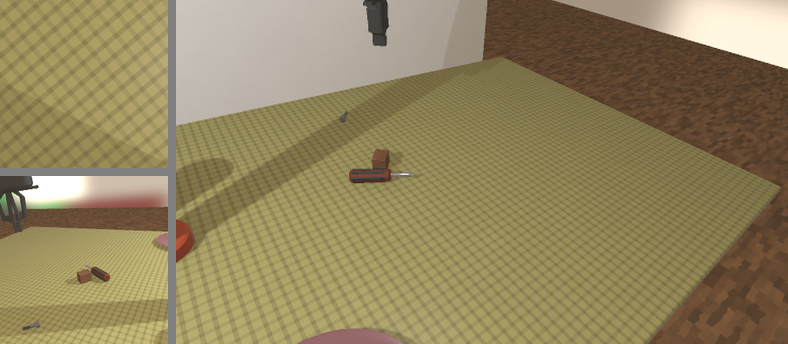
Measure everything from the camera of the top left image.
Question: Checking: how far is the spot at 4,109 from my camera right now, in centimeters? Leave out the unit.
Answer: 35.3

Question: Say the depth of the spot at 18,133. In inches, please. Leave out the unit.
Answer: 13.9

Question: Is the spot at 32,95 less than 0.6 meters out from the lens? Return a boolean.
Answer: True

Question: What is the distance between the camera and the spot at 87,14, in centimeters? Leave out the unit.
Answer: 32.6

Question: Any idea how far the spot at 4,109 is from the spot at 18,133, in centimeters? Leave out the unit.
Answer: 2.9

